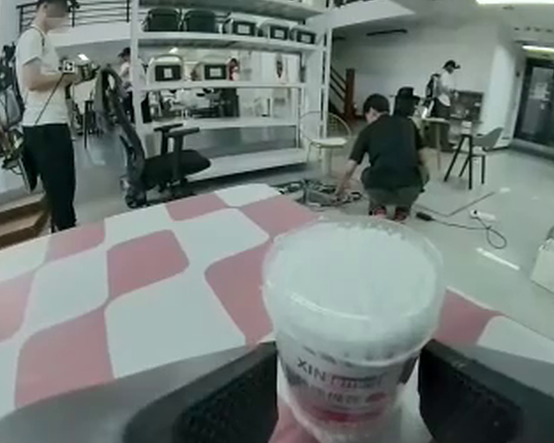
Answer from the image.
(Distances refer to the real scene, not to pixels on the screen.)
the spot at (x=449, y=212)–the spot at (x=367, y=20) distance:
4.95 meters
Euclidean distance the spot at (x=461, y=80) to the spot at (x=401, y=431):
6.08 meters
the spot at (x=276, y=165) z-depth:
3.02 meters
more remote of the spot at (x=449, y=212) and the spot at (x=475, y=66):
the spot at (x=475, y=66)
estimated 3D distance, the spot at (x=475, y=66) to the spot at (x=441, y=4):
1.39 meters
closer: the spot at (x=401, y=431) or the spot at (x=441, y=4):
the spot at (x=401, y=431)
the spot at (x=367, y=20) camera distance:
4.63 meters
